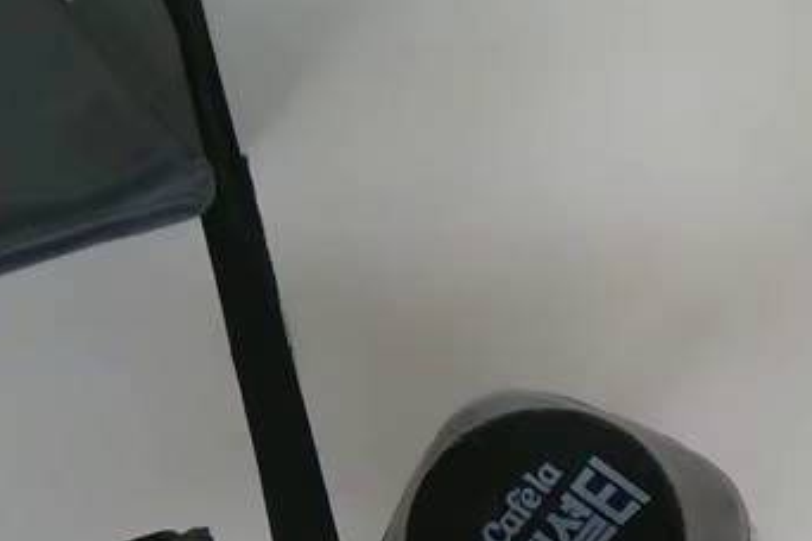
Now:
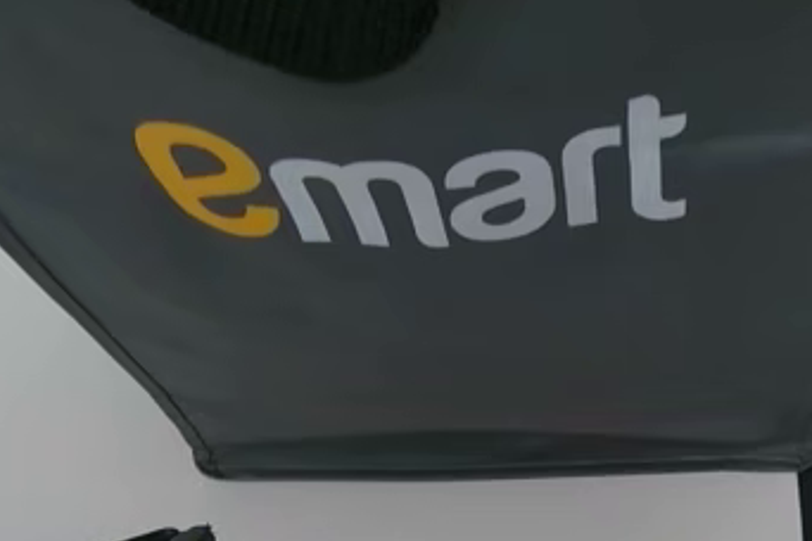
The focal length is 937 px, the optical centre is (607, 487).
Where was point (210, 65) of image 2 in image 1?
out of view
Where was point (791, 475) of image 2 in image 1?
[193, 224]
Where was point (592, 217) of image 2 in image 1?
out of view
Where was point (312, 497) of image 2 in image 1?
out of view
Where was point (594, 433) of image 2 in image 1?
out of view
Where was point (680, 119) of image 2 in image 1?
out of view
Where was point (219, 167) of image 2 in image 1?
out of view
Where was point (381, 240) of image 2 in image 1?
out of view
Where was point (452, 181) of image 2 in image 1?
out of view
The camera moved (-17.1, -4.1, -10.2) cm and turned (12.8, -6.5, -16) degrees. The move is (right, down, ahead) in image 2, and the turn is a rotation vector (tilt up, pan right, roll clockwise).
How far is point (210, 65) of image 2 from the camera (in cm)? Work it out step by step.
Same point in image 1: out of view, so can't triangulate
Estimated depth: about 21.9 cm
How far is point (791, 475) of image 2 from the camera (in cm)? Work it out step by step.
Same point in image 1: (193, 224)
Lens distortion: small
With the camera's turn undone = (193, 224) rotated by (-12.8, 6.5, 16) degrees = (381, 363)
Parallax in x = 381 - 791 = -410 px
Pixels from centre = 381 - 607 = -226 px
Depth = (focal length * move right - pixels from centre * move ahead) / parallax = (937 * (-17.1) - (-226) * (-10.2)) / (-410) = (-16022.7 - 2305.2) / (-410) = -18327.9 / (-410) = 44.7 cm
